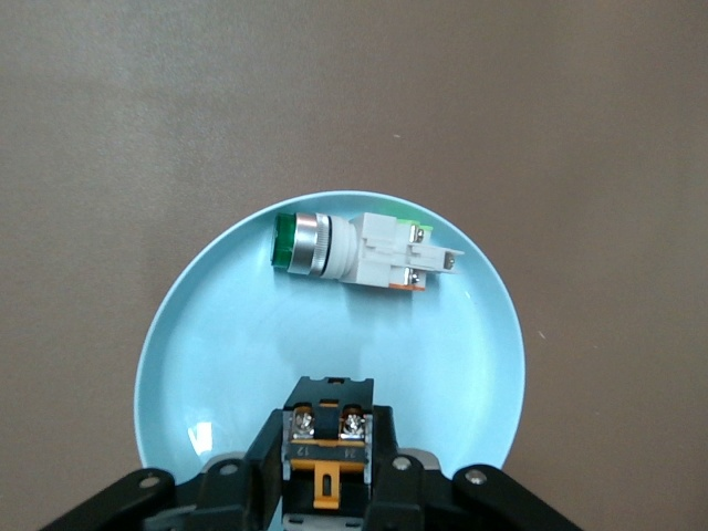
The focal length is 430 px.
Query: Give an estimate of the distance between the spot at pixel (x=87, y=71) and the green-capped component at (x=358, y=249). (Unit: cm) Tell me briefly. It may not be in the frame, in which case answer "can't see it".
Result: 13.8 centimetres or so.
